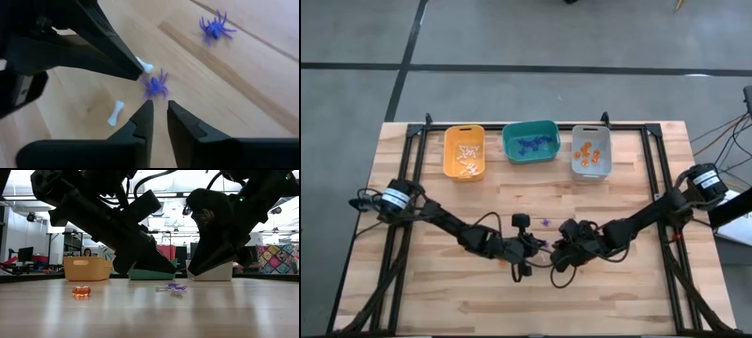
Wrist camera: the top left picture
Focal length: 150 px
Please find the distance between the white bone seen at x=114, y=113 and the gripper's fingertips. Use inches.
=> about 2.5 in
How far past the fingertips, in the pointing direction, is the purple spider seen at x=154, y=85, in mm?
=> about 41 mm
